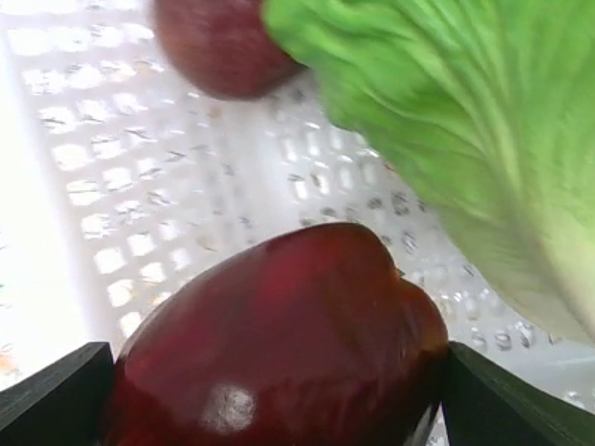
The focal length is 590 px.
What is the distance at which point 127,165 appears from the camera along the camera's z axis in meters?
0.18

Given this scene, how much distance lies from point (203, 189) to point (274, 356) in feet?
0.38

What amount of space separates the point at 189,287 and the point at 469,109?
0.07 meters

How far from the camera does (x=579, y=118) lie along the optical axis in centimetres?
12.4

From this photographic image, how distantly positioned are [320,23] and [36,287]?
213 mm

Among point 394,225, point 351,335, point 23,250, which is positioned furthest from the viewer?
point 23,250

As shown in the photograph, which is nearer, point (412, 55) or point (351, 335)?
point (351, 335)

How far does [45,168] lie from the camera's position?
6.12 inches

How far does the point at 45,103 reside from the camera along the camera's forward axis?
0.519 feet

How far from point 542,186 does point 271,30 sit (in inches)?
3.30

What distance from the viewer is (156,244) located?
0.617 feet

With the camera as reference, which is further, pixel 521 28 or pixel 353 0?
pixel 353 0

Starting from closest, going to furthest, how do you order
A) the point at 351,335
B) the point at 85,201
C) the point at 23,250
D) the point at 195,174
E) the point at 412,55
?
1. the point at 351,335
2. the point at 412,55
3. the point at 85,201
4. the point at 195,174
5. the point at 23,250

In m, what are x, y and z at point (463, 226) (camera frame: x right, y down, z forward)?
(0.047, 0.001, 0.169)

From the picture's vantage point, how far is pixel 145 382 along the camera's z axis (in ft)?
0.36

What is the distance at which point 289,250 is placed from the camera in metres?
0.12

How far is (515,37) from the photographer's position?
4.81 inches

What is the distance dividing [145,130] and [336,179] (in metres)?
0.08

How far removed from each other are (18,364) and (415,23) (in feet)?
0.91

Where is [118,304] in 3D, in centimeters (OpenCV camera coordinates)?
(-5.3, 2.4, 17.0)

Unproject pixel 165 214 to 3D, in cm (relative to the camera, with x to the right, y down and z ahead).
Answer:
(-4.4, -0.2, 19.3)

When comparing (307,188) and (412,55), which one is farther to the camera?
(307,188)

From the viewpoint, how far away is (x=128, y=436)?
4.28 inches
